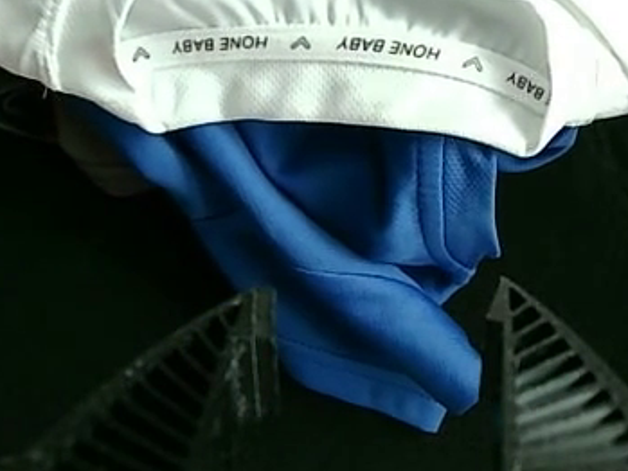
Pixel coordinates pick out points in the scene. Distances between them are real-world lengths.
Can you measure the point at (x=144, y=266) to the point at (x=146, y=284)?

7 mm

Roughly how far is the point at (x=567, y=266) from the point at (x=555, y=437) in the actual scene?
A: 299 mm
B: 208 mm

B

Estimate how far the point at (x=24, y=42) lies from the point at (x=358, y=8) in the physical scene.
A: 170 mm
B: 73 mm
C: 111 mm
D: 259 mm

B

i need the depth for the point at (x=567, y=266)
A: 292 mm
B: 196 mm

A

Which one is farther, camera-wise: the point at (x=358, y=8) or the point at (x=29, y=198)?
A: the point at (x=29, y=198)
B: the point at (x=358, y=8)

A

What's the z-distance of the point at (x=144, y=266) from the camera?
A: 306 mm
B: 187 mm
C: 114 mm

A

